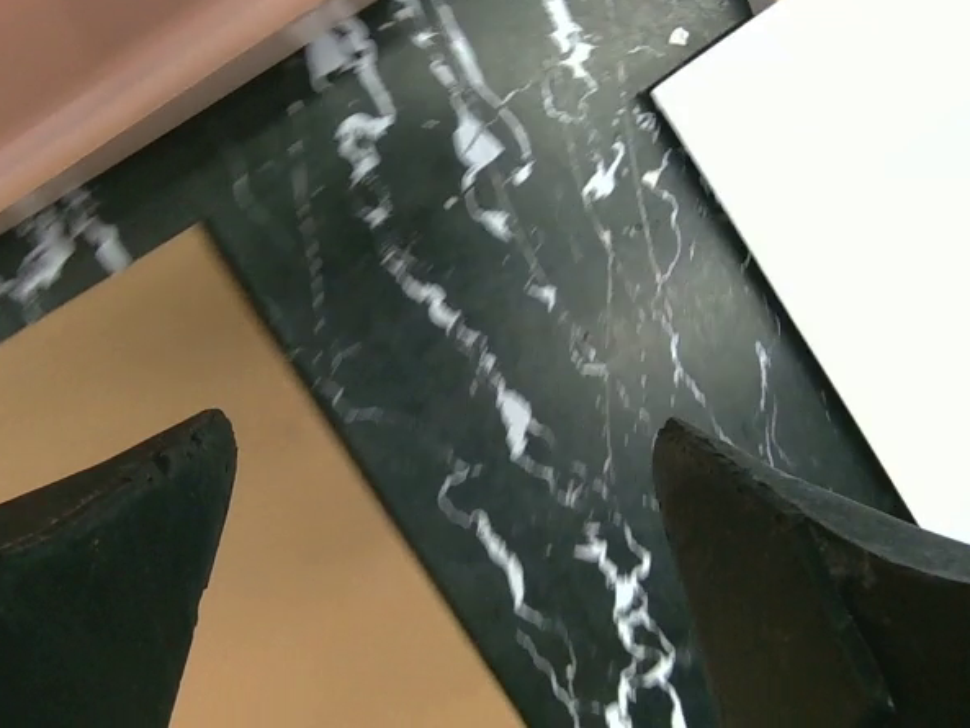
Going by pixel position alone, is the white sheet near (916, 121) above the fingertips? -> Yes
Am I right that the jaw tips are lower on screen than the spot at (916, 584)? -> No
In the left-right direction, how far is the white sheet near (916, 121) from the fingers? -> Right by 16.9 cm
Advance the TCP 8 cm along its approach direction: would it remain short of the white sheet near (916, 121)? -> Yes
